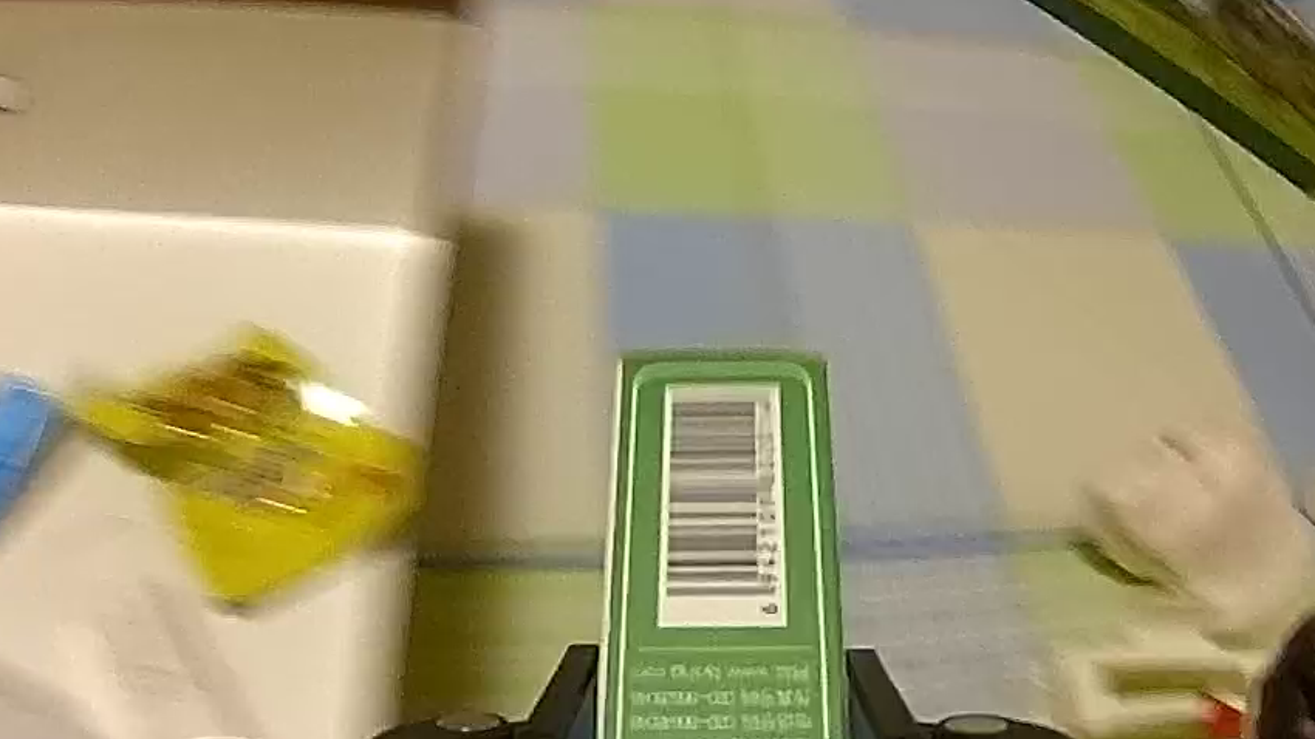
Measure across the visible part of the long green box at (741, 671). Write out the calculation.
Real size ≈ 2.6 cm
Edges: (605, 671), (843, 671)
Size in pixels = 843 - 605 = 238 px
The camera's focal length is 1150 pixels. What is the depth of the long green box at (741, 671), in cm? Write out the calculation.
Depth = focal length × real size / size in pixels = 1150 × 2.6 / 238 = 12.6 cm
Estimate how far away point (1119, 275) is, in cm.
52.5
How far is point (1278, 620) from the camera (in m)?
0.402
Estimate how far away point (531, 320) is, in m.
0.430
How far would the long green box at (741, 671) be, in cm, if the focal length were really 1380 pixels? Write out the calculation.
Depth = focal length × real size / size in pixels = 1380 × 2.6 / 238 = 15.1 cm
